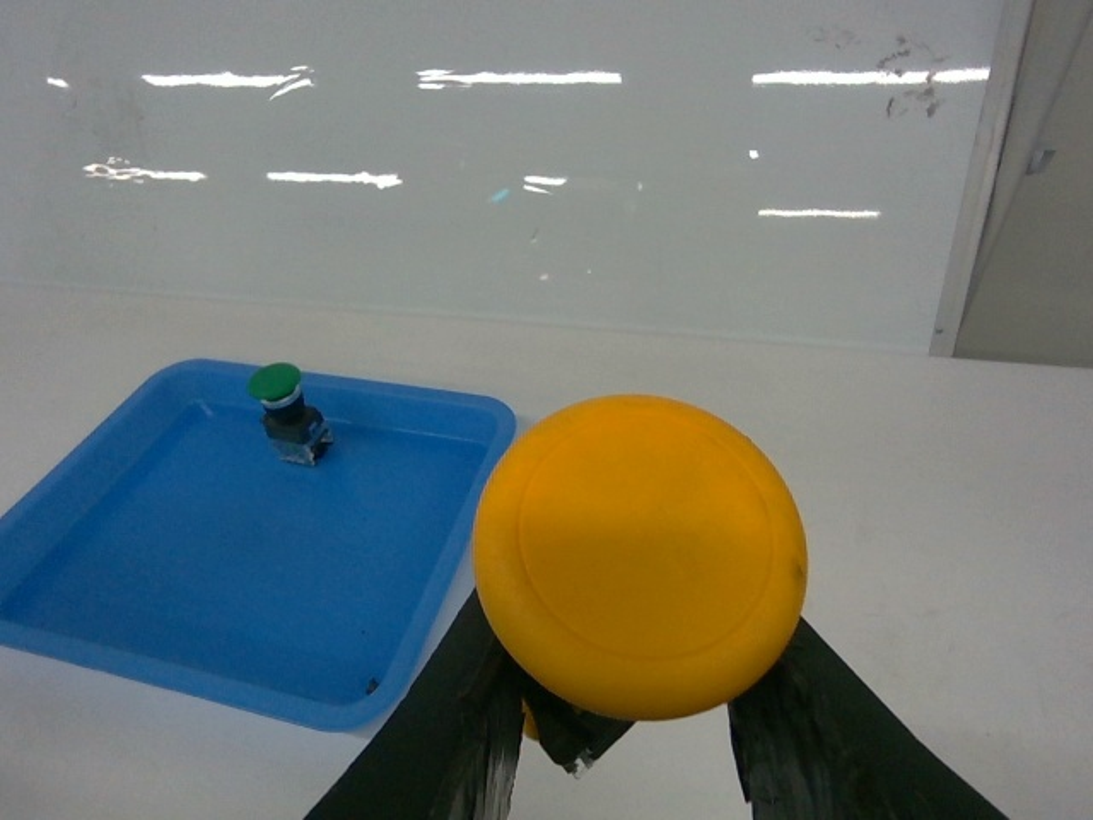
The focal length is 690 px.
in camera coordinates (x right, y down, z forward), what is the position of the green-capped button? use mm.
(-201, -28, 478)
